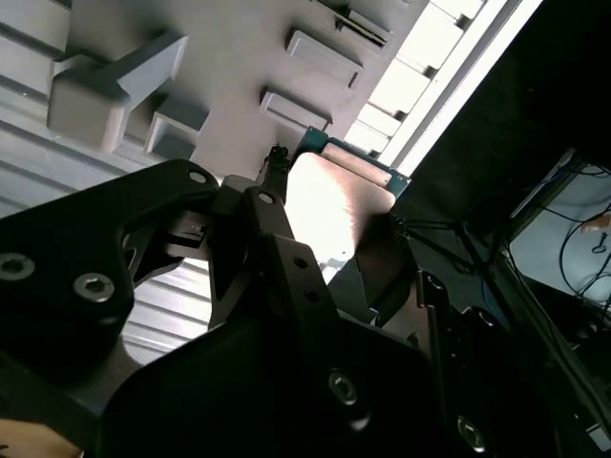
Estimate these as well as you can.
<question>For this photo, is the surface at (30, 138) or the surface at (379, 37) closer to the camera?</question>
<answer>surface at (379, 37)</answer>
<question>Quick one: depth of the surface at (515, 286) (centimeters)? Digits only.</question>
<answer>114.7</answer>
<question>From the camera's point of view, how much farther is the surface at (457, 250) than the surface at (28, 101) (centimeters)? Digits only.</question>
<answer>103.2</answer>
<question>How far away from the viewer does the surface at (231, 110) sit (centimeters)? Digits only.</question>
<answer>30.4</answer>
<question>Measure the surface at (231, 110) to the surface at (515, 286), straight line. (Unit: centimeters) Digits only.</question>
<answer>113.1</answer>
